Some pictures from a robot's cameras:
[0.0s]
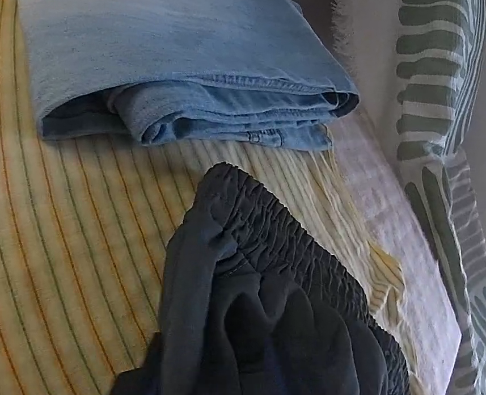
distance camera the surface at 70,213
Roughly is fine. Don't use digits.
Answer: Fourteen centimetres.
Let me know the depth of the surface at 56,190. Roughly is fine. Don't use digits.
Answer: Fourteen centimetres.
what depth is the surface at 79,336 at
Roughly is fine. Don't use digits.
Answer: Twelve centimetres.
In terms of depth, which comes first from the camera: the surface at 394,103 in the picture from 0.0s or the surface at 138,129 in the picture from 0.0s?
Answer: The surface at 138,129 in the picture from 0.0s.
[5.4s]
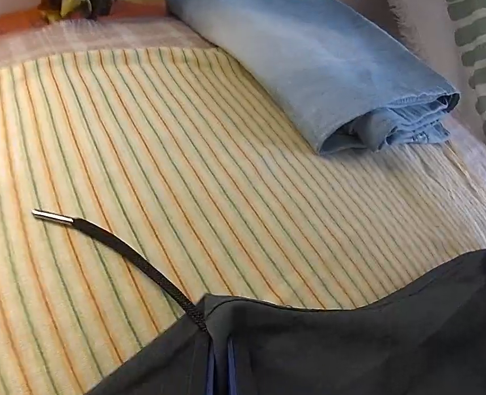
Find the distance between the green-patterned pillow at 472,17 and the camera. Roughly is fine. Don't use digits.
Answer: Forty-seven centimetres.
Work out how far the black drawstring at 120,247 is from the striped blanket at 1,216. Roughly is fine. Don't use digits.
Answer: Six centimetres.
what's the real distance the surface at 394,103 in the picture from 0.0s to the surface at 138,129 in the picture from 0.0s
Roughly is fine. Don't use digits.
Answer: Forty-six centimetres.
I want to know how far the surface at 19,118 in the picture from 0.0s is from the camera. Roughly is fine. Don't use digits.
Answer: Fourteen centimetres.
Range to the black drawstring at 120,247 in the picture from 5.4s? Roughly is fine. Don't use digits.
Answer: Fourteen centimetres.
